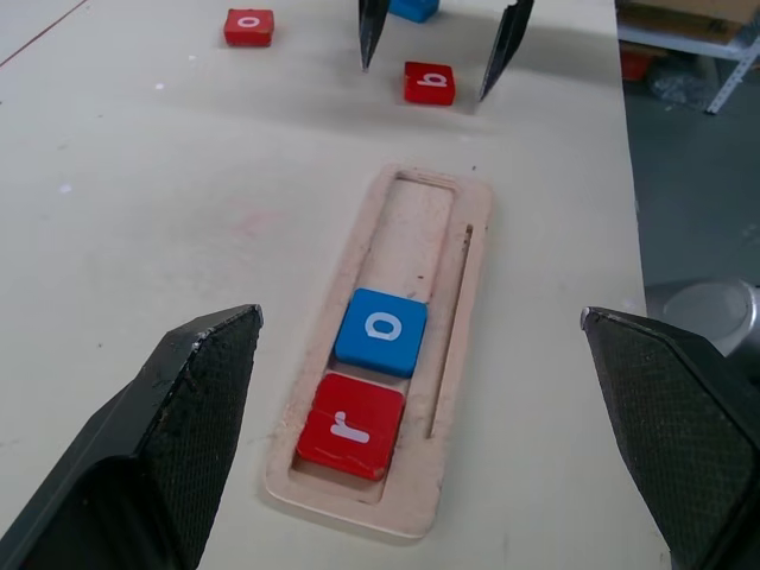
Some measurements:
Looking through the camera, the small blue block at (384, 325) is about 0.182 m away.
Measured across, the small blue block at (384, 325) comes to 0.031 m.
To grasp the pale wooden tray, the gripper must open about 0.059 m.
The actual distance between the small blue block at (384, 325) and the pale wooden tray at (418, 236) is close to 0.052 m.
